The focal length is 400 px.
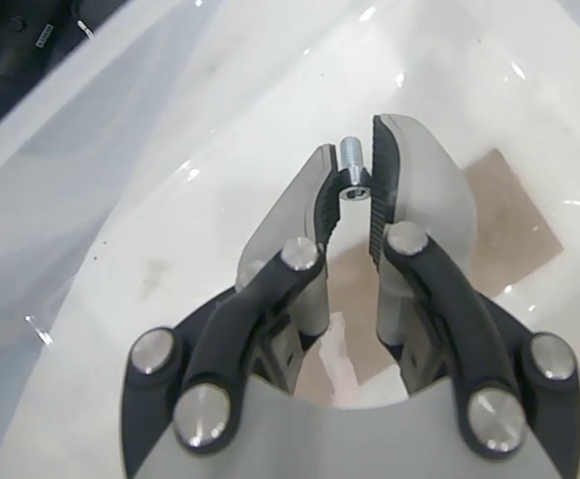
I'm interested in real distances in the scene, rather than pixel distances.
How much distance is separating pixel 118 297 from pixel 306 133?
12.7 centimetres

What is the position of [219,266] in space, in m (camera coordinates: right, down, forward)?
(-0.032, 0.012, 0.206)

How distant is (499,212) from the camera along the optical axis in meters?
0.179

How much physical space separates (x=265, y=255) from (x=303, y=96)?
115 mm

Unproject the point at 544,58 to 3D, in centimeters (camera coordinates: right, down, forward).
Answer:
(11.9, -8.1, 15.7)

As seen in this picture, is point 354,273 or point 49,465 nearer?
point 354,273

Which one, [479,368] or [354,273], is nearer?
[479,368]

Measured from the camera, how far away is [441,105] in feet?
0.558

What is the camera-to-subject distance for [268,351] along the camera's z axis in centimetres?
8.1

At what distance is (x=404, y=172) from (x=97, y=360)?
203 millimetres

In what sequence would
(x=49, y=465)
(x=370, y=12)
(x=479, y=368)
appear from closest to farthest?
(x=479, y=368)
(x=370, y=12)
(x=49, y=465)

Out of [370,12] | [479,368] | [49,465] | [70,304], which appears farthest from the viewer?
[49,465]

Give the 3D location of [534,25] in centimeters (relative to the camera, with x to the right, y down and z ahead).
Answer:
(11.4, -9.6, 15.3)

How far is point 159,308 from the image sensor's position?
217 mm

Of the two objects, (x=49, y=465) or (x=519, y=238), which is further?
(x=49, y=465)

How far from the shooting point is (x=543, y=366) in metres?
0.068

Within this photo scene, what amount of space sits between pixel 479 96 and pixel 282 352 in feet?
0.487

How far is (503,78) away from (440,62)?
0.030 metres

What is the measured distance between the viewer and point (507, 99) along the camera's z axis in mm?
164

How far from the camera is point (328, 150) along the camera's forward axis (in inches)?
4.34

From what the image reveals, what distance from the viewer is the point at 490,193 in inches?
6.97

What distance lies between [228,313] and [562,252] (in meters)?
0.174

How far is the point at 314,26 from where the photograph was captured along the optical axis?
0.554ft
